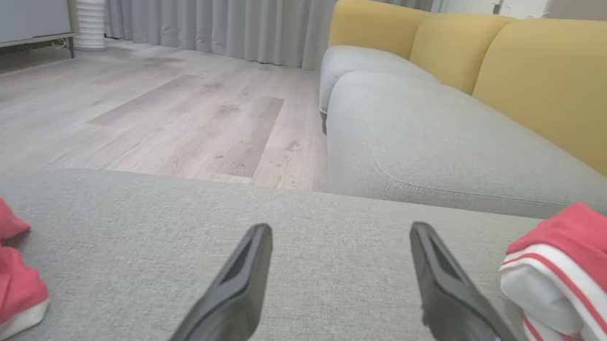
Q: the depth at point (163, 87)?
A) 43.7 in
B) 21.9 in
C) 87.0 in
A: C
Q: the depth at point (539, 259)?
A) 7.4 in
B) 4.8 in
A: A
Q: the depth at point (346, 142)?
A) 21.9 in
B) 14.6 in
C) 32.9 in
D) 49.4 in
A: C
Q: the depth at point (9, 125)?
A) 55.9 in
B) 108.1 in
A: A
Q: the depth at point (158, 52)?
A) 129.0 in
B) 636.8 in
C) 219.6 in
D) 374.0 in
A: A
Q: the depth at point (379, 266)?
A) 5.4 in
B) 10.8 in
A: B
